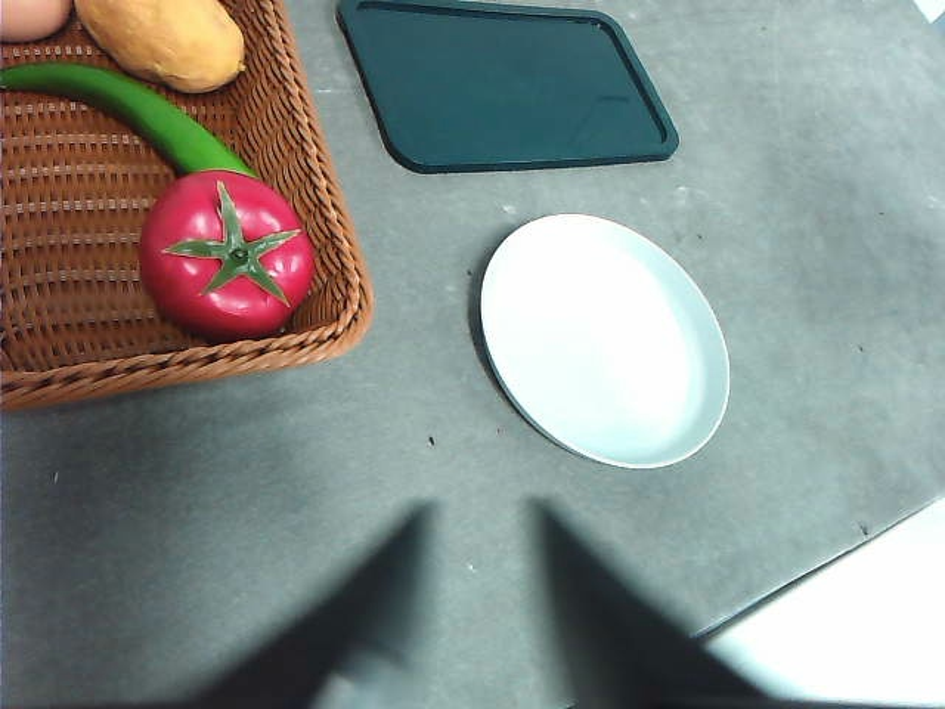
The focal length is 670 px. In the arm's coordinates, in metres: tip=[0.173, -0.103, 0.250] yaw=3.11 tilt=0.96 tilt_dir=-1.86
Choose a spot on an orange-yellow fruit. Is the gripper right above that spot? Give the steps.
Orange-yellow fruit: at (160, 36)
Spot straight below the gripper: (317, 673)
Gap right in the picture ≈ -0.130 m
Gap up in the picture ≈ 0.297 m
Picture right, in the arm's axes = (cos(yaw), sin(yaw)) = (cos(3.11), sin(3.11)) = (-1.000, 0.032)
Picture up, in the arm's axes = (-sin(yaw), cos(yaw)) = (-0.032, -1.000)
Move = gap right × picture right + gap up × picture up = -0.130 × (-1.000, 0.032) + 0.297 × (-0.032, -1.000) = (0.120, -0.301) m
Goal = tip + move = (0.173, -0.103) + (0.120, -0.301) = (0.293, -0.404) m
Length of the move = √(0.120² + (-0.301)²) = 0.324 m
Lined up (within 0.02 m)? 0.324 ≥ 0.02, so no
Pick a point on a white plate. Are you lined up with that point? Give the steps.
White plate: at (606, 337)
Spot straight below the gripper: (317, 673)
Gap right in the picture ≈ 0.167 m
Gap up in the picture ≈ 0.213 m
Picture right, in the arm's axes = (cos(yaw), sin(yaw)) = (cos(3.11), sin(3.11)) = (-1.000, 0.032)
Picture up, in the arm's axes = (-sin(yaw), cos(yaw)) = (-0.032, -1.000)
Move = gap right × picture right + gap up × picture up = 0.167 × (-1.000, 0.032) + 0.213 × (-0.032, -1.000) = (-0.174, -0.208) m
Goal = tip + move = (0.173, -0.103) + (-0.174, -0.208) = (-0.001, -0.311) m
Length of the move = √((-0.174)² + (-0.208)²) = 0.271 m
Lined up (within 0.02 m)? 0.271 ≥ 0.02, so no
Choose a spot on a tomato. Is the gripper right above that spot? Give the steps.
Tomato: at (226, 256)
Spot straight below the gripper: (317, 673)
Gap right in the picture ≈ -0.071 m
Gap up in the picture ≈ 0.157 m
Picture right, in the arm's axes = (cos(yaw), sin(yaw)) = (cos(3.11), sin(3.11)) = (-1.000, 0.032)
Picture up, in the arm's axes = (-sin(yaw), cos(yaw)) = (-0.032, -1.000)
Move = gap right × picture right + gap up × picture up = -0.071 × (-1.000, 0.032) + 0.157 × (-0.032, -1.000) = (0.066, -0.159) m
Goal = tip + move = (0.173, -0.103) + (0.066, -0.159) = (0.239, -0.262) m
Length of the move = √(0.066² + (-0.159)²) = 0.172 m
Lined up (within 0.02 m)? 0.172 ≥ 0.02, so no
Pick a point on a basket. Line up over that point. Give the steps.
Basket: at (318, 177)
Spot straight below the gripper: (317, 673)
Gap right in the picture ≈ -0.038 m
Gap up in the picture ≈ 0.226 m
Picture right, in the arm's axes = (cos(yaw), sin(yaw)) = (cos(3.11), sin(3.11)) = (-1.000, 0.032)
Picture up, in the arm's axes = (-sin(yaw), cos(yaw)) = (-0.032, -1.000)
Move = gap right × picture right + gap up × picture up = -0.038 × (-1.000, 0.032) + 0.226 × (-0.032, -1.000) = (0.031, -0.227) m
Goal = tip + move = (0.173, -0.103) + (0.031, -0.227) = (0.204, -0.330) m
Length of the move = √(0.031² + (-0.227)²) = 0.229 m
Lined up before moving (within 0.02 m)? 0.229 ≥ 0.02, so no
